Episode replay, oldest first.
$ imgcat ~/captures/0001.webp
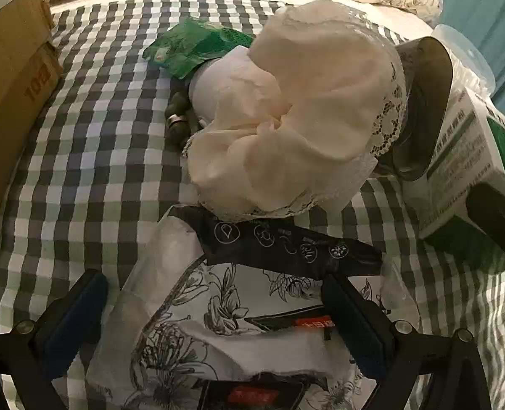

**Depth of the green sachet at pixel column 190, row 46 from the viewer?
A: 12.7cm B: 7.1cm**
A: 12.7cm

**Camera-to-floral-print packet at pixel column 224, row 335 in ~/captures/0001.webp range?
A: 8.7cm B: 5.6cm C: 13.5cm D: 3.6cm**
A: 8.7cm

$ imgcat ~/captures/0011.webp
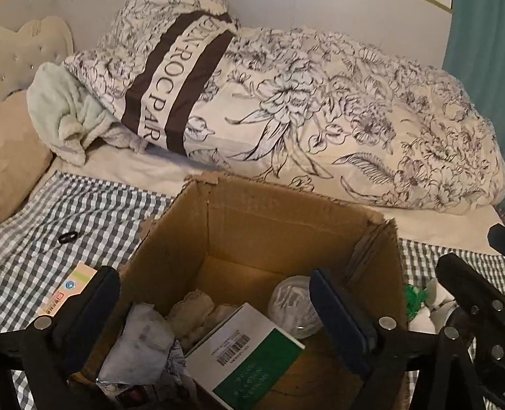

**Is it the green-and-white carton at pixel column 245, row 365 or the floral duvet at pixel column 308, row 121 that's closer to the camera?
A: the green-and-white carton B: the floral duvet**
A: the green-and-white carton

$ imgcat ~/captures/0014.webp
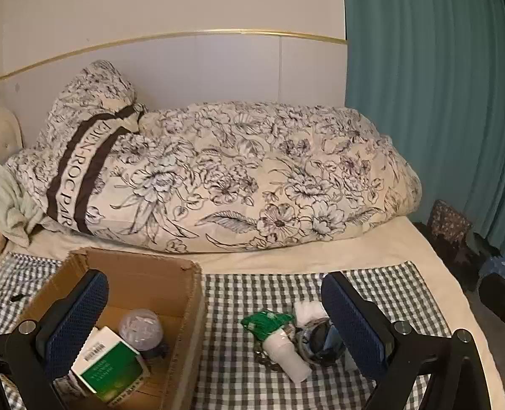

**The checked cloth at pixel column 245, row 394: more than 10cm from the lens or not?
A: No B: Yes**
B: Yes

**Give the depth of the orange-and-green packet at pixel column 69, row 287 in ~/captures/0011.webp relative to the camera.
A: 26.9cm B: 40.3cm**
A: 26.9cm

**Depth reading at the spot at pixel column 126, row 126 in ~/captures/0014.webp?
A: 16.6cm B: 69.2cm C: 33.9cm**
B: 69.2cm

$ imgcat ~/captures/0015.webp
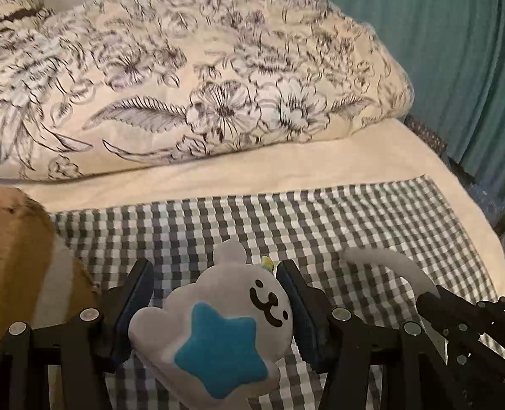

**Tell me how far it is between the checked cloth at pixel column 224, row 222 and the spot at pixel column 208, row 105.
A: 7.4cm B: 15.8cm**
B: 15.8cm

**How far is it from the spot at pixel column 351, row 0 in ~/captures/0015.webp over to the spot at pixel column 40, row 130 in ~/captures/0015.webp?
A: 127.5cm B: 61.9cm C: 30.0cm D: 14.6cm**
A: 127.5cm

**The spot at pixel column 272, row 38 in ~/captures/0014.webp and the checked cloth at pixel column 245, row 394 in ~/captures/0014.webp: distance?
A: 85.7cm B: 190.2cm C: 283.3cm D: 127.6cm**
D: 127.6cm

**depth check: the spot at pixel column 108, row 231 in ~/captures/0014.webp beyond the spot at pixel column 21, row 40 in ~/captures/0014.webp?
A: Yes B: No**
B: No

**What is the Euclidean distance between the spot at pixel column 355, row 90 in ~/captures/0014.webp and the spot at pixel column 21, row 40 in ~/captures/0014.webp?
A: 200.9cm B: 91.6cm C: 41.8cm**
A: 200.9cm

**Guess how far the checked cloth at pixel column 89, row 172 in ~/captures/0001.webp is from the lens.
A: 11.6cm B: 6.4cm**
A: 11.6cm

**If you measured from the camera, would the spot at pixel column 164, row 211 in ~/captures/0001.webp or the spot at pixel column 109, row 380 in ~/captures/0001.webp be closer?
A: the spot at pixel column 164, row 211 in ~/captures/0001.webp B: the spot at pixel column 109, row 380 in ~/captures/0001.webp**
B: the spot at pixel column 109, row 380 in ~/captures/0001.webp

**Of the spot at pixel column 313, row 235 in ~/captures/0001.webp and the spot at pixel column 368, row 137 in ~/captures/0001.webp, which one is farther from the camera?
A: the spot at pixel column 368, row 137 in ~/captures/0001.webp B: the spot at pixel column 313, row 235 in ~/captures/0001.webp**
B: the spot at pixel column 313, row 235 in ~/captures/0001.webp

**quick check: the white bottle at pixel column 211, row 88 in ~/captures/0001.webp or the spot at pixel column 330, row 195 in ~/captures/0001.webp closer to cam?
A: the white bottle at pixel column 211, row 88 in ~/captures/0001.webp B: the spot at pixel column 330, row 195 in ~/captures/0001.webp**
B: the spot at pixel column 330, row 195 in ~/captures/0001.webp

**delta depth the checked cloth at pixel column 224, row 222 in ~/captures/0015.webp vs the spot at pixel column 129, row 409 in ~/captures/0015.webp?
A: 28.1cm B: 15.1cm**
B: 15.1cm

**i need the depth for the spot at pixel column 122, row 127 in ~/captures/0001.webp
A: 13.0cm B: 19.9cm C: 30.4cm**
A: 13.0cm

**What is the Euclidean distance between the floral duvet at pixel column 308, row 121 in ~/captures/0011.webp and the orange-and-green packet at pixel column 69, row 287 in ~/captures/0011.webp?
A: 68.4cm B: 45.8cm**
B: 45.8cm

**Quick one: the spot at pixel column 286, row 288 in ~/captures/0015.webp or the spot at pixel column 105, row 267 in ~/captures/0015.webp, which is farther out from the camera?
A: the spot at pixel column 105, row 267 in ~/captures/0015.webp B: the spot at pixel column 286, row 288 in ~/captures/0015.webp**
A: the spot at pixel column 105, row 267 in ~/captures/0015.webp

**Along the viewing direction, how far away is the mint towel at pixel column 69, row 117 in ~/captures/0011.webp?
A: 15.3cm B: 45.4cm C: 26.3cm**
B: 45.4cm

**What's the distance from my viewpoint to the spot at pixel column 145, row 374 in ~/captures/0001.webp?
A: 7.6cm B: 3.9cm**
A: 7.6cm

